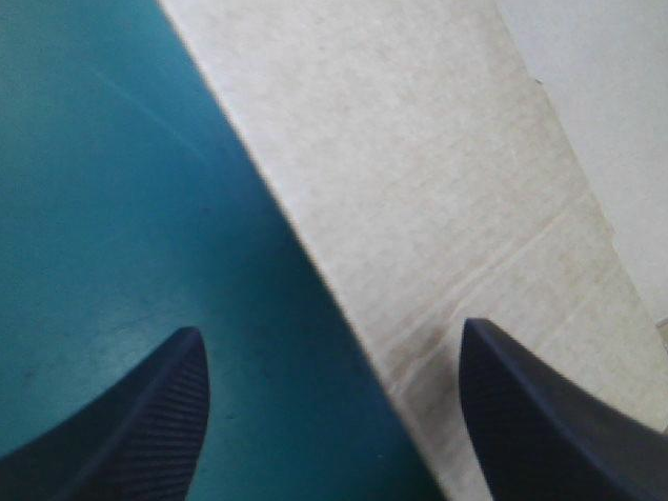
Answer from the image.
Estimate the distance between the camera and the spot at pixel column 144, row 203. (Unit: centimeters)
Answer: approx. 21.2 centimeters
What is the true 3D distance from the spot at pixel column 285, row 318 to the spot at pixel column 66, row 186, in centimeters?
Answer: approx. 10.3 centimeters
Using depth, how far is the teal-green cover at column 103, row 187 from the brown box at column 439, row 208, in centimeters?
Answer: approx. 14.1 centimeters
how far away is the teal-green cover at column 103, row 187 from the camera in this shot
(Unit: centimeters)
Answer: approx. 21.0 centimeters
What's the distance to the spot at pixel column 274, row 465 from the camera position, in centimeters?
Answer: approx. 23.0 centimeters
Please compute the straight-line distance between the spot at pixel column 430, row 188 and the spot at pixel column 144, row 203. (Unit: centimeters)
Answer: approx. 12.5 centimeters
distance from the spot at pixel column 432, row 344 to the spot at pixel column 166, row 419, in centimeters?
Answer: approx. 6.5 centimeters
